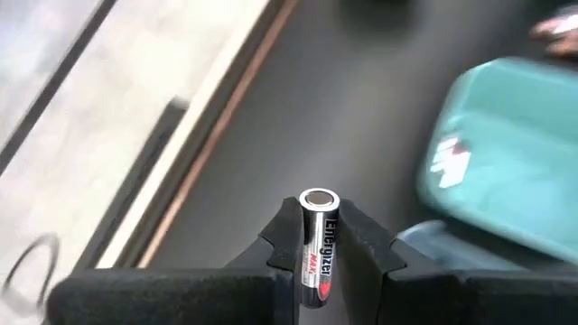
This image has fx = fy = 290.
From this vantage point, how far off is the spot at pixel (23,75)?
1.503 metres
Give me the depth of the single battery at pixel (316,244).
0.103 metres
The spot at pixel (444,60) — depth?
0.357 metres
For this image, determine the depth of the spot at pixel (257,178).
0.343 metres
how far the spot at pixel (63,127) from the spot at pixel (23,75)
0.414 metres
Distance of the spot at pixel (63,127) from the lens?
1.404 metres
Please tell me whether the spot at pixel (381,156) or the spot at pixel (108,22) is farther from the camera.
the spot at pixel (108,22)
the depth at the spot at pixel (153,110)?
1.367 metres
